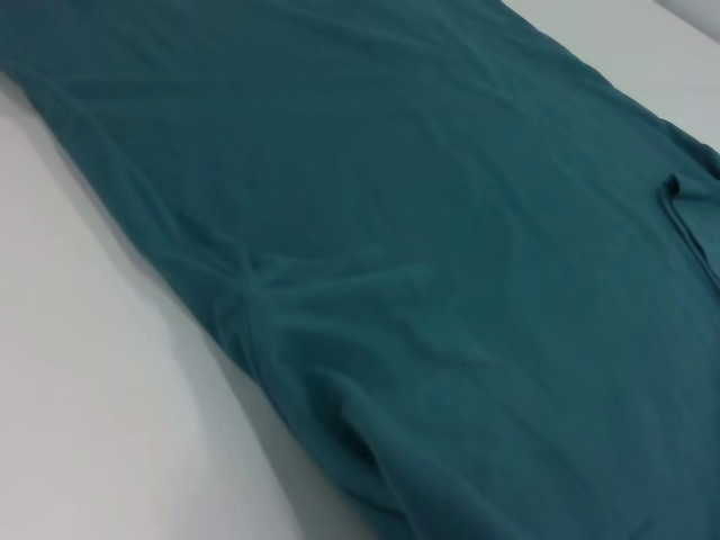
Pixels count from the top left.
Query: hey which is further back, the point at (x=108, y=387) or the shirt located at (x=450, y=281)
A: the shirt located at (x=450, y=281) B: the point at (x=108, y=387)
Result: A
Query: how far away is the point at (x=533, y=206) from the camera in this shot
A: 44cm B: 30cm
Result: A
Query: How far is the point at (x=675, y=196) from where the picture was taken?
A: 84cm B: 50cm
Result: B
